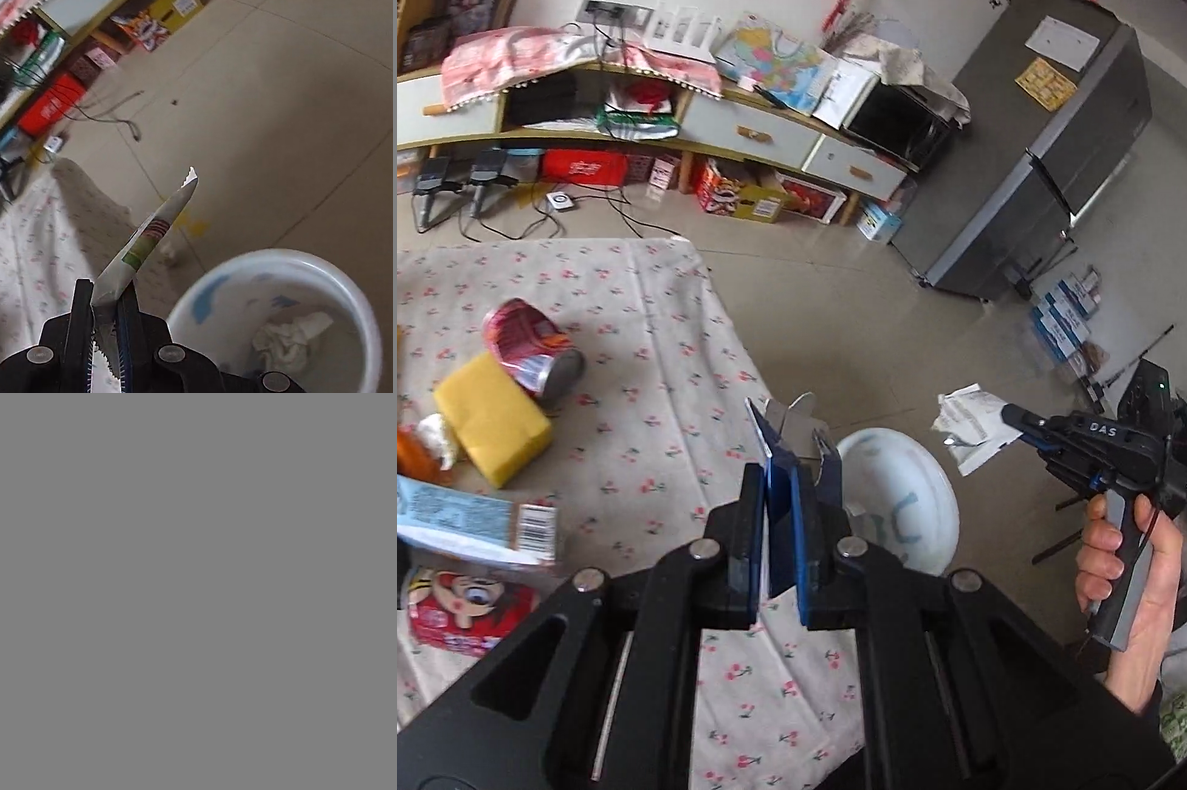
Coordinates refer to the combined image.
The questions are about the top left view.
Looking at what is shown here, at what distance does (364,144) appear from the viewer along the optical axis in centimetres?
58.8

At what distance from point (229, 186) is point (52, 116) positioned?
823 mm

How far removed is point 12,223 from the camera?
446 millimetres

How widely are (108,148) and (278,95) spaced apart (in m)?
0.505

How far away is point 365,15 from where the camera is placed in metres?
0.707

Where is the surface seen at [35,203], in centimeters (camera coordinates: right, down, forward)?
(-22.8, 1.0, 44.4)

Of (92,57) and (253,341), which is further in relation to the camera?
(92,57)

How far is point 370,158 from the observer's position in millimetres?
571

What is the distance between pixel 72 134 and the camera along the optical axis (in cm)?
109.4

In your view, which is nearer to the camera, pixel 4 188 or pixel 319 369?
pixel 319 369

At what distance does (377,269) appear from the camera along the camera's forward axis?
0.485 meters

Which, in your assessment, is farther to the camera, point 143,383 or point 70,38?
point 70,38

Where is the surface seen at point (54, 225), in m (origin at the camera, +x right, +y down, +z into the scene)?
(-0.182, 0.037, 0.408)

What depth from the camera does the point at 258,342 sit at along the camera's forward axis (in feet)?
1.266

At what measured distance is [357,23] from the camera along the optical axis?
0.711 m

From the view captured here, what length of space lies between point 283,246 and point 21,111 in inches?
40.88

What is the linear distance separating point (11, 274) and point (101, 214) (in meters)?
0.161
